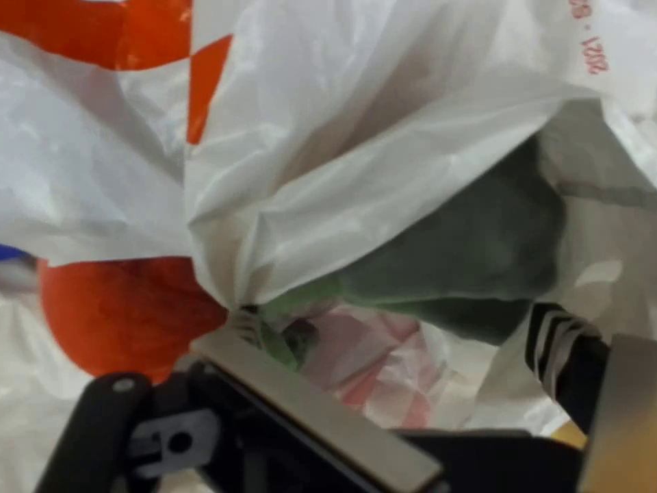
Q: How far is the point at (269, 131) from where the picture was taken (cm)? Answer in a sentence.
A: The point at (269, 131) lies at roughly 14.4 cm from the camera.
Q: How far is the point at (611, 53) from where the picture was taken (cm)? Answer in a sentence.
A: The point at (611, 53) lies at roughly 21.2 cm from the camera.
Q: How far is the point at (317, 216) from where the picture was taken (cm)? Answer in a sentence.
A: The point at (317, 216) lies at roughly 13.8 cm from the camera.
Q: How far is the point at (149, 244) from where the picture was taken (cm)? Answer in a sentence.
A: The point at (149, 244) lies at roughly 18.5 cm from the camera.
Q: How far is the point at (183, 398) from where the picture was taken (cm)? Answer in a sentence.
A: The point at (183, 398) lies at roughly 10.8 cm from the camera.
